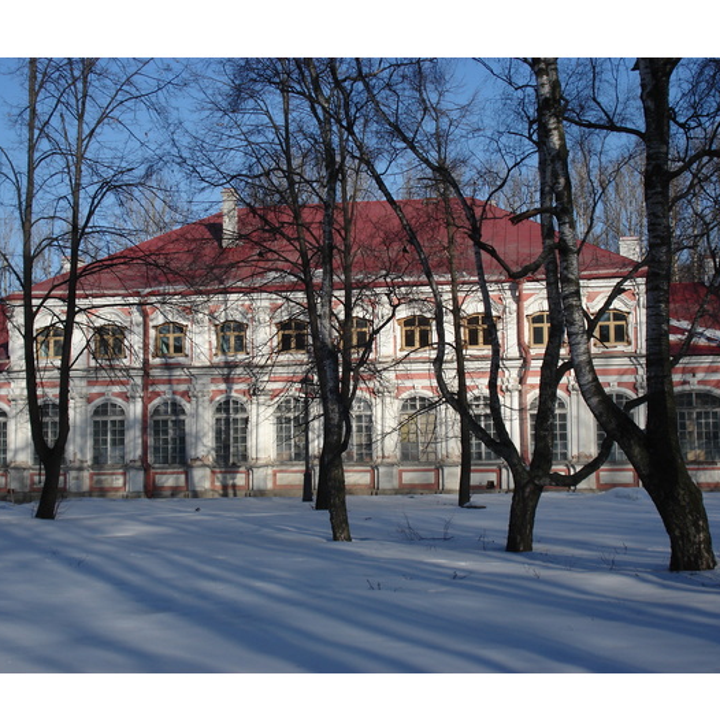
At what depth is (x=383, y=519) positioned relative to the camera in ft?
56.6

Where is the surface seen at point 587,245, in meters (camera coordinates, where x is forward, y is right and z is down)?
(29.26, 7.99, -4.01)

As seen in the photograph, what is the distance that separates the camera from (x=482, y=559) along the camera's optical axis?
10.0 metres

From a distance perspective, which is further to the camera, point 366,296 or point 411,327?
point 411,327

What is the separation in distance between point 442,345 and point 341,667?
7054mm

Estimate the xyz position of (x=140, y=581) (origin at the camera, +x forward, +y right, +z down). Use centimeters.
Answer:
(867, -230, 232)

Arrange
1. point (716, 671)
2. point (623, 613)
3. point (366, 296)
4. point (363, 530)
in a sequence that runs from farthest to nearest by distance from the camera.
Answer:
point (366, 296) → point (363, 530) → point (623, 613) → point (716, 671)

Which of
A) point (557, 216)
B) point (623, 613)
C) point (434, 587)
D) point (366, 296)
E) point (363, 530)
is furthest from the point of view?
point (366, 296)

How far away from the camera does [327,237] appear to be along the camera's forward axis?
496 inches

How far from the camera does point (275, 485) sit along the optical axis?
98.0 ft

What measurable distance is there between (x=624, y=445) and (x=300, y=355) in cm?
2194

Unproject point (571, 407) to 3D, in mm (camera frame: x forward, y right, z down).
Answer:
(28745, 7294, 1629)

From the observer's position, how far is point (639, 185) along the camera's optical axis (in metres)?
35.6

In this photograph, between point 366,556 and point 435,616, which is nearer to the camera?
point 435,616

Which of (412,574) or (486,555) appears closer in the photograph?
(412,574)

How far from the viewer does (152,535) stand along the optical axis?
13.6 metres

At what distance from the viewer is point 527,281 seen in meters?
28.7

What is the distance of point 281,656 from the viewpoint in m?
5.50

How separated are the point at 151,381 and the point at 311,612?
983 inches

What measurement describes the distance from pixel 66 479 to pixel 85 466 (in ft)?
2.89

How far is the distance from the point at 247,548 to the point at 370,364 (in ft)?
41.3

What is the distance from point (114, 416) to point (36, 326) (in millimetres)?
4929

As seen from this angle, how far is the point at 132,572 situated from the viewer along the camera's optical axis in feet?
30.2
